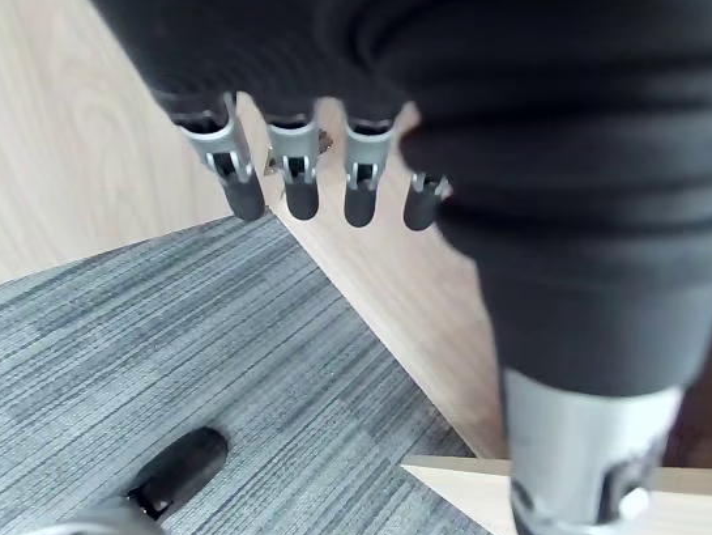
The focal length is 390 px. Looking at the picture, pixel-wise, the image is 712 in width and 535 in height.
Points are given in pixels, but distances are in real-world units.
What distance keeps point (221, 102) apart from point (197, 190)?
1.334ft

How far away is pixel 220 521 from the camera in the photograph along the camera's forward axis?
1.546ft

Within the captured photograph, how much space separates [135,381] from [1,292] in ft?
0.62

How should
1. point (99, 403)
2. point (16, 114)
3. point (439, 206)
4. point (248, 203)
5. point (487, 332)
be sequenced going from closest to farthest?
point (439, 206) < point (248, 203) < point (16, 114) < point (99, 403) < point (487, 332)

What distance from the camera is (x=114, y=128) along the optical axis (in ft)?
1.05

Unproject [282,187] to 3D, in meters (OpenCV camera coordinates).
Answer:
(-0.106, -0.114, 0.580)

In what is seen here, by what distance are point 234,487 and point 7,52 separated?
48.0 cm

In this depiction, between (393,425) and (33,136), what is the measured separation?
0.54m

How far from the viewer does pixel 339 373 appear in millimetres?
593

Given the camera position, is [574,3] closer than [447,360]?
Yes

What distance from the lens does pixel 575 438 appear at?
53 mm

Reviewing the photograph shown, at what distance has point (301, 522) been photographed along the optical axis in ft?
1.64

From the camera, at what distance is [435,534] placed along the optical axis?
0.55 meters

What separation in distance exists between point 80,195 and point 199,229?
230 millimetres

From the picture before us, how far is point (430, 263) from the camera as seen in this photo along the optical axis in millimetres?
650

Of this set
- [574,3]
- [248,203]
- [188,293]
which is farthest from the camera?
[188,293]

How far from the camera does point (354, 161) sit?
0.15m

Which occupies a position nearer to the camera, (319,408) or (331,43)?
(331,43)

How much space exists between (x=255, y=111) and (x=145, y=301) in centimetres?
30.3

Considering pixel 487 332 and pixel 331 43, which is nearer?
pixel 331 43

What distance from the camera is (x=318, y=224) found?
60.4cm

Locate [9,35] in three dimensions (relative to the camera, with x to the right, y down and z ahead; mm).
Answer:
(-189, -126, 222)

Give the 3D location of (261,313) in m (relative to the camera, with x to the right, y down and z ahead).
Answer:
(-0.141, 0.069, 0.586)
